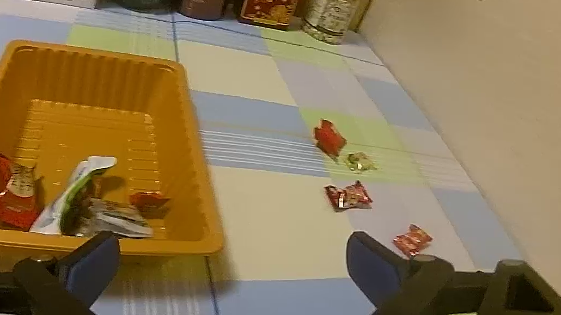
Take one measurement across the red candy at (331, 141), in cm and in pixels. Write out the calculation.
Real size: about 4.5 cm
Opposite edges: (317, 126), (340, 150)
Apparent size = sqrt((340 - 317)^2 + (150 - 126)^2) = 33 px
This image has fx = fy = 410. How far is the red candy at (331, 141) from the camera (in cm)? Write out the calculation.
Depth = focal length * real size / apparent size = 410 * 4.5 / 33 = 55.9 cm
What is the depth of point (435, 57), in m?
0.710
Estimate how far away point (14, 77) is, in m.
0.400
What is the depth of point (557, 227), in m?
0.430
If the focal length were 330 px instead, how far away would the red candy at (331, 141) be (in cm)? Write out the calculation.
Depth = focal length * real size / apparent size = 330 * 4.5 / 33 = 45.0 cm
